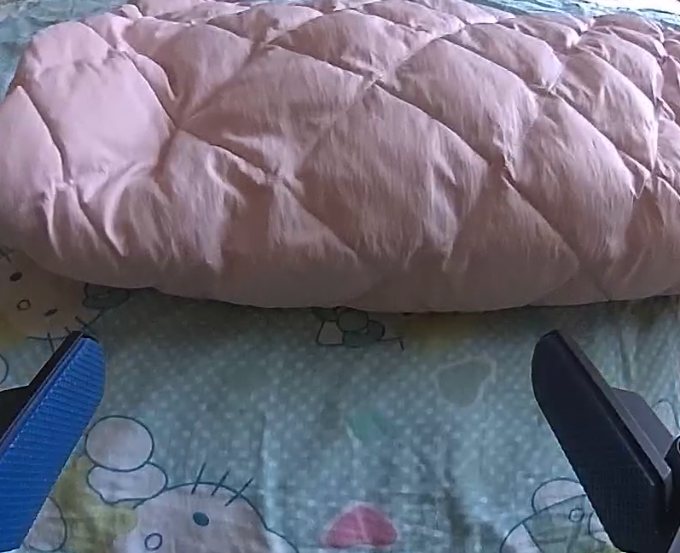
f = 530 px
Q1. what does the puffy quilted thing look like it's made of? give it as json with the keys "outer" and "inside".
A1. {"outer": "thin smooth fabric", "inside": "soft padding"}

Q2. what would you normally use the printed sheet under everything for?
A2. it's normally used to cover a bed so there's a clean, soft layer to lie on.

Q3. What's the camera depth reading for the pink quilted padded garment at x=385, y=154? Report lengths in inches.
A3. 8.8

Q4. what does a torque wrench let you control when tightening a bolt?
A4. how much twisting force is applied

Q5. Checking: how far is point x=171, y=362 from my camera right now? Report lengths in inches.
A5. 9.8

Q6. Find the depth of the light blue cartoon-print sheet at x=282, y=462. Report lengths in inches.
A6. 9.0

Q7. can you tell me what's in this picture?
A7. a puffy pink quilted item lies on a light blue-green sheet with cartoon characters and dots, with a blue gripper finger on the left and a black one on the right.

